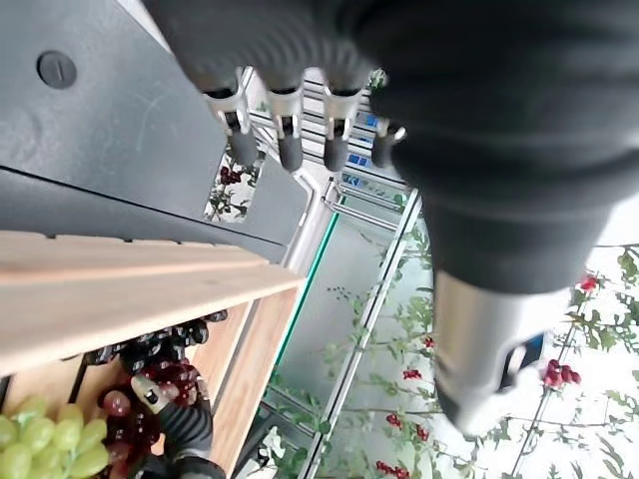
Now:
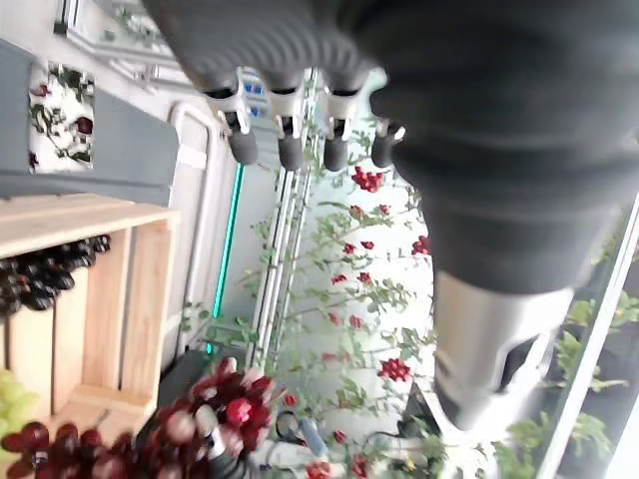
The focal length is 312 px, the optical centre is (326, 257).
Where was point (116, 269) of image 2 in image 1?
[233, 326]
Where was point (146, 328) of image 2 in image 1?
[243, 393]
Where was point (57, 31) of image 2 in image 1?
hidden
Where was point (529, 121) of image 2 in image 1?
on the gripper
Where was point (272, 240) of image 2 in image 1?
[365, 319]
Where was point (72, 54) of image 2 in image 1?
hidden
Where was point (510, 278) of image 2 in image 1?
on the gripper
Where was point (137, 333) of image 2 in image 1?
[233, 396]
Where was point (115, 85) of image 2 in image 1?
hidden
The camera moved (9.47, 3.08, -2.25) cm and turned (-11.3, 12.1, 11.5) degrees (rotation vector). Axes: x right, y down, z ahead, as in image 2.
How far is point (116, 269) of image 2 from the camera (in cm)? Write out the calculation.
Match in image 1: (233, 326)
Lens distortion: small
With the camera's turn undone = (233, 326) rotated by (11.3, -12.1, -11.5) degrees = (171, 291)
Disparity in x = 171 - 116 = 55 px
Pixels from centre = 171 - 326 = -155 px
Depth = (focal length × move right - pixels from centre × move ahead) / disparity = (312 × 9.47 - (-155) × (-2.25)) / 55 = (2954.64 - 348.75) / 55 = 2605.89 / 55 = 47.4 cm
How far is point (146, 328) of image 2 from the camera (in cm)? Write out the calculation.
Match in image 1: (243, 393)
Lens distortion: small
With the camera's turn undone = (243, 393) rotated by (11.3, -12.1, -11.5) degrees = (200, 352)
Disparity in x = 200 - 146 = 54 px
Pixels from centre = 200 - 326 = -126 px
Depth = (focal length × move right - pixels from centre × move ahead) / disparity = (312 × 9.47 - (-126) × (-2.25)) / 54 = (2954.64 - 283.5) / 54 = 2671.14 / 54 = 49.5 cm
